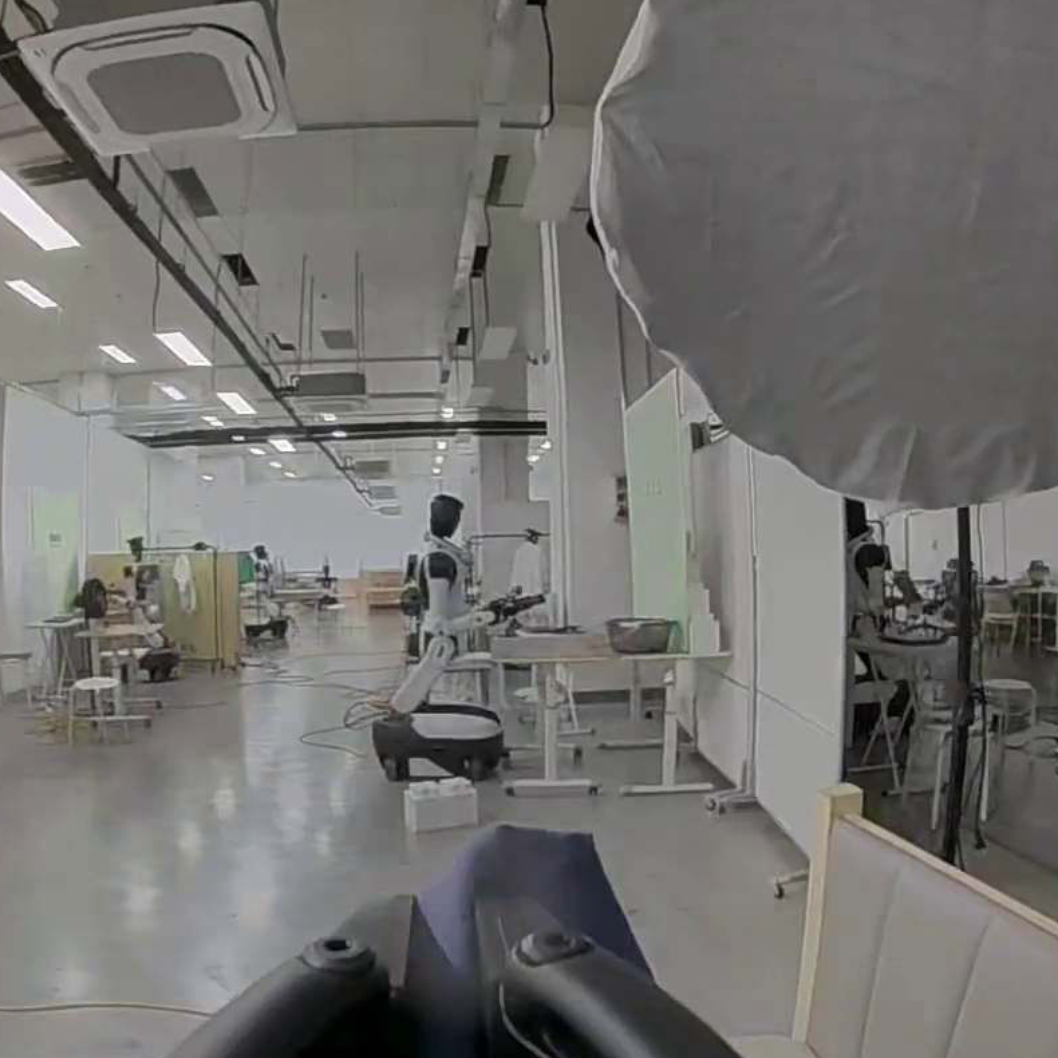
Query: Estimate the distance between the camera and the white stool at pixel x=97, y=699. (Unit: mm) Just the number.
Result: 5151
